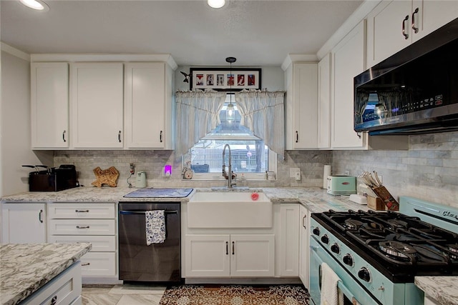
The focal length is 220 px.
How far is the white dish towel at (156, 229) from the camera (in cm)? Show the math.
Edge pixels: (155, 210), (156, 243)
Real span ≈ 32.4 cm
Span in pixels = sqrt((156 - 155)^2 + (243 - 210)^2) = 33 px
Distance = focal length * real span / span in pixels = 220 * 32.4 / 33 = 216.0 cm
